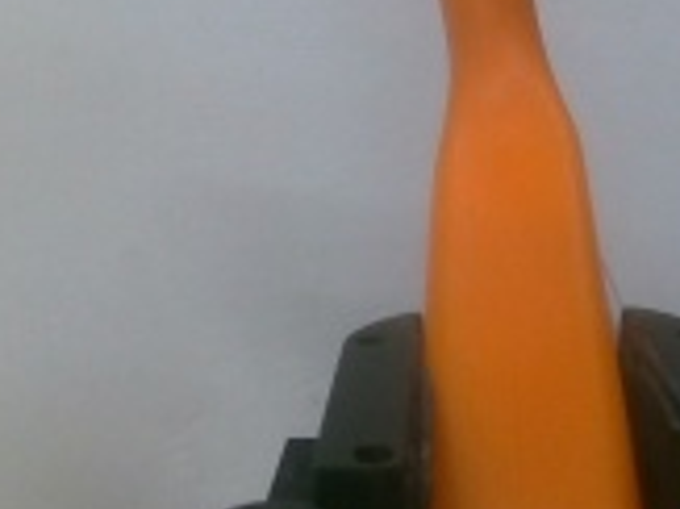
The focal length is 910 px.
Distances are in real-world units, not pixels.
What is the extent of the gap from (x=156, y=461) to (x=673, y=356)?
0.365 ft

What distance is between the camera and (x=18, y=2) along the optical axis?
30.8cm

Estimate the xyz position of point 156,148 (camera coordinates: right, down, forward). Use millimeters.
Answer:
(-47, -27, 245)

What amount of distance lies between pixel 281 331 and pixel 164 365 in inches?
0.98

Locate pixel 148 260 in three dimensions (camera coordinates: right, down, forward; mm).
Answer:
(-43, 2, 214)

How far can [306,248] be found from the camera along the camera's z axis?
0.700 feet

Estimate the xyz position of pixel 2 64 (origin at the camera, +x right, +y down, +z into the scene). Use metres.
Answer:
(-0.097, -0.054, 0.281)

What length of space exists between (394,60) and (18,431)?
0.489 feet

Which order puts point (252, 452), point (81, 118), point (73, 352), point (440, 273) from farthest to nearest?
point (81, 118) > point (73, 352) > point (252, 452) > point (440, 273)

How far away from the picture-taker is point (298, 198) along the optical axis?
0.745 feet

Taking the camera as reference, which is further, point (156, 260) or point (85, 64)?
point (85, 64)

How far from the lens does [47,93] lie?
0.268 meters

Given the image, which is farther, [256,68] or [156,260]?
[256,68]

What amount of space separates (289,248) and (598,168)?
0.081 m

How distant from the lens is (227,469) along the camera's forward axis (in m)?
0.170

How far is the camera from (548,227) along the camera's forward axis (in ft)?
0.389

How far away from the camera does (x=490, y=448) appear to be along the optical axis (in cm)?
8.8

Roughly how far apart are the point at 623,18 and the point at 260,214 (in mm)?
136

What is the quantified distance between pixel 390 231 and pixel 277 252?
0.027 m

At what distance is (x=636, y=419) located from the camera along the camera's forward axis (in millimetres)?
90

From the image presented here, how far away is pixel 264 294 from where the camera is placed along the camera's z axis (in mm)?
203

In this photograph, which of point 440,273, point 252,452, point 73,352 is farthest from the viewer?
point 73,352
